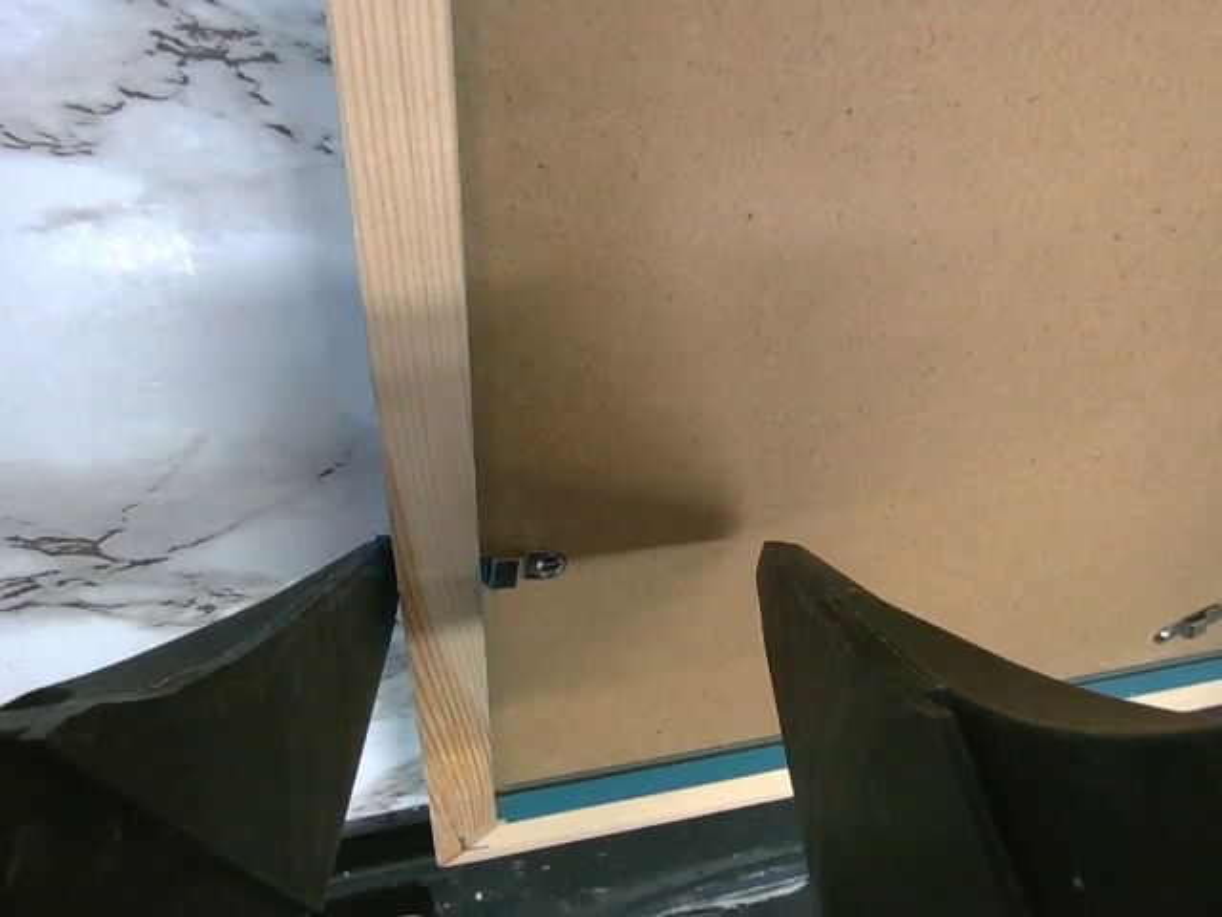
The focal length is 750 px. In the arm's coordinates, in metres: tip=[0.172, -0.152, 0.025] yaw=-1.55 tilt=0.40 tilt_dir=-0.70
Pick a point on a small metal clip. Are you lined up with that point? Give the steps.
Small metal clip: pixel (520, 566)
Where the gripper would land: (574, 536)
Error right in the image ≈ -0.012 m
Error up in the image ≈ -0.006 m
Image right, in the arm's axes = (cos(yaw), sin(yaw)) = (cos(-1.55), sin(-1.55)) = (0.021, -1.000)
Image up, in the arm's axes = (-sin(yaw), cos(yaw)) = (1.000, 0.021)
Move = error right × image right + error up × image up = -0.012 × (0.021, -1.000) + (-0.006) × (1.000, 0.021) = (-0.006, 0.012) m
Goal = tip + move = (0.172, -0.152) + (-0.006, 0.012) = (0.166, -0.140) m
Length of the move = √((-0.006)² + 0.012²) = 0.013 m
Lined up (within 0.02 m)? 0.013 < 0.02, so yes
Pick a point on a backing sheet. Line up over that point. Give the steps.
Backing sheet: pixel (821, 287)
Where the gripper would land: (574, 536)
Error right in the image ≈ 0.049 m
Error up in the image ≈ 0.049 m
Image right, in the arm's axes = (cos(yaw), sin(yaw)) = (cos(-1.55), sin(-1.55)) = (0.021, -1.000)
Image up, in the arm's axes = (-sin(yaw), cos(yaw)) = (1.000, 0.021)
Move = error right × image right + error up × image up = 0.049 × (0.021, -1.000) + 0.049 × (1.000, 0.021) = (0.050, -0.048) m
Goal = tip + move = (0.172, -0.152) + (0.050, -0.048) = (0.222, -0.200) m
Length of the move = √(0.050² + (-0.048)²) = 0.069 m
Lined up already (within 0.02 m)? 0.069 ≥ 0.02, so no
